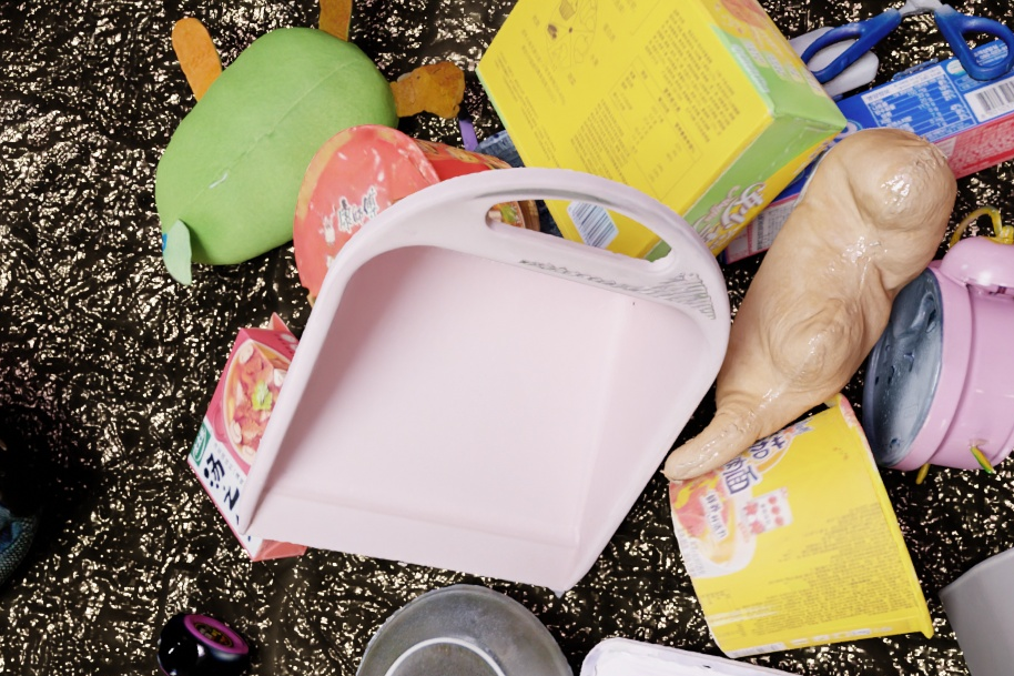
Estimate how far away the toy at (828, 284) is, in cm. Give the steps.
Endpoints: (891, 128), (689, 479)
True size: about 22.8 cm
Size in pixels = sqrt((891 - 689)^2 + (479 - 128)^2) = 405 px
Focal length: about 1020 px
Depth = focal length * true size / size in pixels = 1020 * 22.8 / 405 = 57.4 cm
